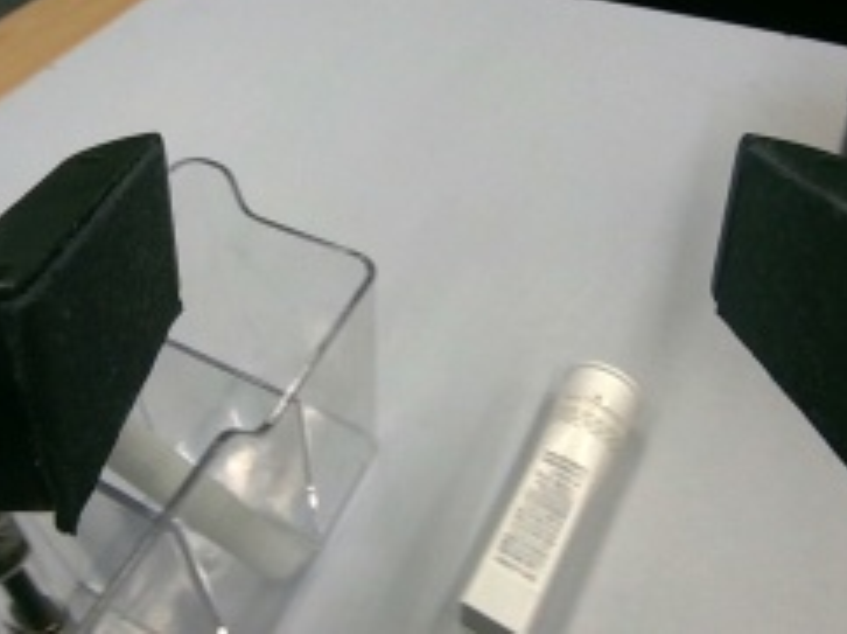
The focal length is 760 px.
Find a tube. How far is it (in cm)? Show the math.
Pixel: (551, 495)
Edge pixels: (511, 483), (583, 519)
Apparent span = √((583 - 511)² + (519 - 483)²) = 80 px
Actual span ≈ 2.3 cm
Distance from the camera = focal length × actual span / apparent span = 760 × 2.3 / 80 = 21.8 cm
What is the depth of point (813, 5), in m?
0.65
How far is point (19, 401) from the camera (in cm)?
7.2
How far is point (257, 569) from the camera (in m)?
0.19
